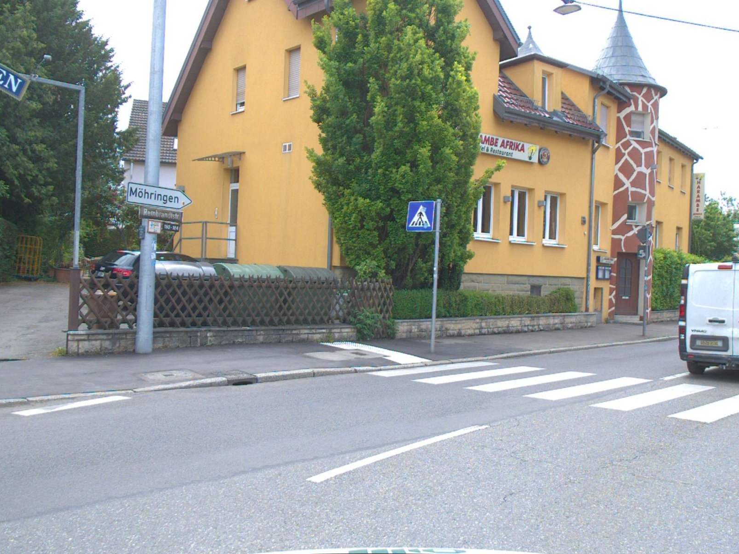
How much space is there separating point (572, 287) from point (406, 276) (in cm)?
789

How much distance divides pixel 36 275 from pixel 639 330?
21050mm

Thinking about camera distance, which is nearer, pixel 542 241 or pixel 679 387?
pixel 679 387

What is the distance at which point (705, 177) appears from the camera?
137ft

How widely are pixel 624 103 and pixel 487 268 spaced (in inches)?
373

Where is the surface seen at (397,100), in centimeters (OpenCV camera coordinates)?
(60, -363, 1608)

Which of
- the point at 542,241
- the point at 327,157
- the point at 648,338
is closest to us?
the point at 327,157

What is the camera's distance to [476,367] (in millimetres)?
13815

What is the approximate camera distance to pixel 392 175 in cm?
1618

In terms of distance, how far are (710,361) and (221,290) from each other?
8408 millimetres

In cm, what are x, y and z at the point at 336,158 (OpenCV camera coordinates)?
(-77, -260, 1712)

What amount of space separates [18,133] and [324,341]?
14638mm

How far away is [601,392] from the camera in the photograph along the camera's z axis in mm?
10915

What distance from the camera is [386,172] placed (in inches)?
639

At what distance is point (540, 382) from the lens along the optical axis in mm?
11864

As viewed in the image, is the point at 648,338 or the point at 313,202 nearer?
the point at 313,202

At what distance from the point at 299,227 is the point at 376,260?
11.3 feet

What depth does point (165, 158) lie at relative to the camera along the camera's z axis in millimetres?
48515

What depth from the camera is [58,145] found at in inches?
1039

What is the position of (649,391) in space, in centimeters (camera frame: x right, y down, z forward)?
(413, 162, 1103)

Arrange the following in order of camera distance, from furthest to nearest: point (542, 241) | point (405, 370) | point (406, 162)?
point (542, 241), point (406, 162), point (405, 370)

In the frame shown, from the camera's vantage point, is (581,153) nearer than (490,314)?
No

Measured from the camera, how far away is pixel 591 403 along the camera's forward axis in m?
9.94
